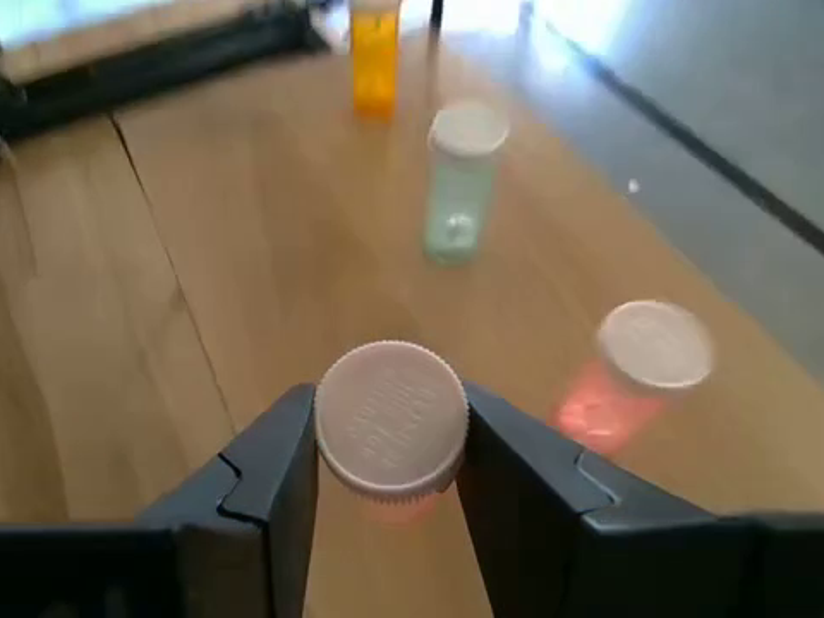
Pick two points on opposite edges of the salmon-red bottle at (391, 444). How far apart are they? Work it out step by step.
Physical size ~ 2.7 cm
Edge pixels: (391, 340), (391, 502)
Size in the image = 502 - 340 = 162 px
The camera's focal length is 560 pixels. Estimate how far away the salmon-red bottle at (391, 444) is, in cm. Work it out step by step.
Depth = focal length * physical size / size in the image = 560 * 2.7 / 162 = 9.3 cm
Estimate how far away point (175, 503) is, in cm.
6.1
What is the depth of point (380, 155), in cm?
27.6
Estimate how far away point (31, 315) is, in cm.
41.4
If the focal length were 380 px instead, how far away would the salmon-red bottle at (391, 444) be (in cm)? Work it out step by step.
Depth = focal length * physical size / size in the image = 380 * 2.7 / 162 = 6.3 cm
